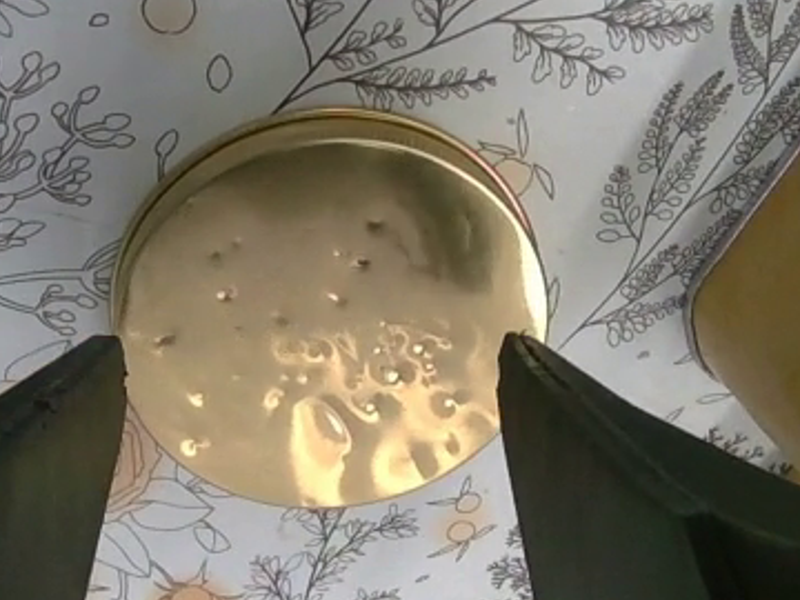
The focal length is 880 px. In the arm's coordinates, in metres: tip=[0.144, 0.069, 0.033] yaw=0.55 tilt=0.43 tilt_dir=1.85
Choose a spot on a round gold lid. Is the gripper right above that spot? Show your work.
Round gold lid: pixel (332, 310)
Going straight down, the gripper lands at: (302, 310)
Gap right in the image ≈ 0.005 m
Gap up in the image ≈ -0.001 m
Image right, in the arm's axes = (cos(yaw), sin(yaw)) = (cos(0.55), sin(0.55)) = (0.853, 0.523)
Image up, in the arm's axes = (-sin(yaw), cos(yaw)) = (-0.523, 0.853)
Move = gap right × image right + gap up × image up = 0.005 × (0.853, 0.523) + (-0.001) × (-0.523, 0.853) = (0.005, 0.002) m
Target = tip + move = (0.144, 0.069) + (0.005, 0.002) = (0.149, 0.071) m
Distance to move = √(0.005² + 0.002²) = 0.005 m
Lined up (within 0.02 m)? 0.005 < 0.02, so yes
